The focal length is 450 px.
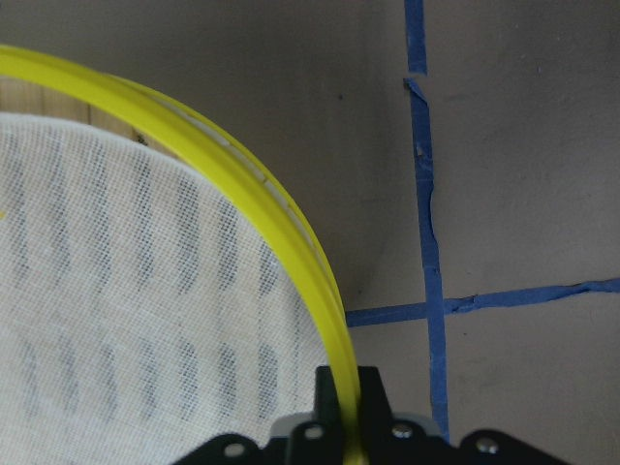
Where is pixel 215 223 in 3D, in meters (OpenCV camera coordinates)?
(-0.033, -0.003, 0.156)

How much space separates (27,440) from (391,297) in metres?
0.185

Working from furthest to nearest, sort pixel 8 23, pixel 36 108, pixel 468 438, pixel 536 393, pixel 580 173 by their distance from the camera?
pixel 536 393 → pixel 580 173 → pixel 8 23 → pixel 36 108 → pixel 468 438

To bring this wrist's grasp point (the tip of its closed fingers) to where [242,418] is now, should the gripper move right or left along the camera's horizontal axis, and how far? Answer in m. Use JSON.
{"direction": "left", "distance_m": 0.038}

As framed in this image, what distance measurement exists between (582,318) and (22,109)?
0.976 feet

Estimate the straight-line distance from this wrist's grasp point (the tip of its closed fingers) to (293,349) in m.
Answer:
0.024

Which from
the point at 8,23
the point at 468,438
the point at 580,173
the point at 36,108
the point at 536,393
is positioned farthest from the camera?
the point at 536,393

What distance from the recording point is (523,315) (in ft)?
0.879

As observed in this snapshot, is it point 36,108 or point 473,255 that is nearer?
point 36,108

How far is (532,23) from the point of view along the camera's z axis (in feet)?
0.781

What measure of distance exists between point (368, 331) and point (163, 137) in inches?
7.18

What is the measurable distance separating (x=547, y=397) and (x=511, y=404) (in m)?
0.023

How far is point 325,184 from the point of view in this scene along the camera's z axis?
249 millimetres

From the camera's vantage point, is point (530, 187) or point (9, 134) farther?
point (530, 187)

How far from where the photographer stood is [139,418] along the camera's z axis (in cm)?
17.2

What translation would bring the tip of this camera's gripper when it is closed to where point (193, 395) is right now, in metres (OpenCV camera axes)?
(-0.056, 0.004, 0.010)

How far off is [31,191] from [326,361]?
0.118 metres

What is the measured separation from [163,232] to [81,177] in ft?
0.104

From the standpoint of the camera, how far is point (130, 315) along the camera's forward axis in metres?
0.163

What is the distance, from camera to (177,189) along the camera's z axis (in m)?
0.152

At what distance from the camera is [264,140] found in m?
0.243

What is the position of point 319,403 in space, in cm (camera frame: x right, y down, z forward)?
(0.2, 5.0, 13.2)

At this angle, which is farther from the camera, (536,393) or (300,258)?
(536,393)

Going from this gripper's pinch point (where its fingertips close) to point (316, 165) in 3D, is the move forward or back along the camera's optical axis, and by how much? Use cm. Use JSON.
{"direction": "forward", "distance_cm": 8.7}

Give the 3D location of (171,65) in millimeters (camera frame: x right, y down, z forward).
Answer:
(-73, -87, 235)

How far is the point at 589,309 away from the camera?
26.9cm

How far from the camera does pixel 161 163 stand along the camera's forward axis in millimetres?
148
